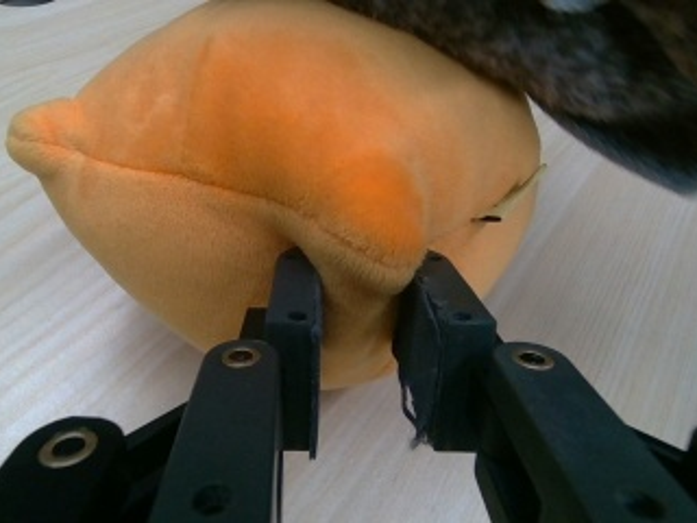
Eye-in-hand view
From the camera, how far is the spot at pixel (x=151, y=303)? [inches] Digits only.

4

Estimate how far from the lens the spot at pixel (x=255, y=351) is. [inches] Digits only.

3

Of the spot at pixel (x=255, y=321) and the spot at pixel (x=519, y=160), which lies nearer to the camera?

spot at pixel (x=255, y=321)

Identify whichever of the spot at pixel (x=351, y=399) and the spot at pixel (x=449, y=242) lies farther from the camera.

spot at pixel (x=351, y=399)

